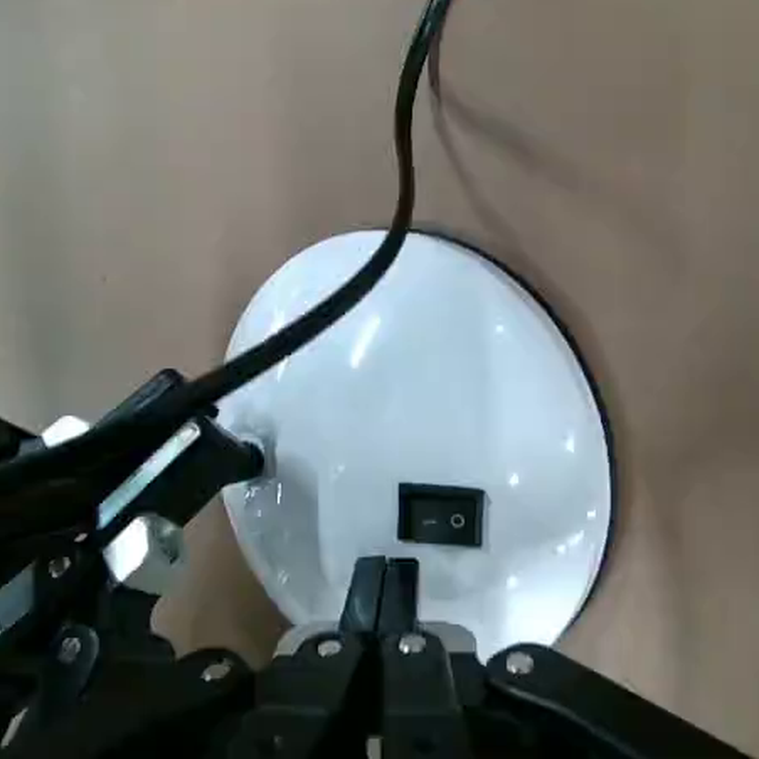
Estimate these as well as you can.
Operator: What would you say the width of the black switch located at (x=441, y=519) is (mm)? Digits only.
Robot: 17
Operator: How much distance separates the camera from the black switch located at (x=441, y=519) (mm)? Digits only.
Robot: 180
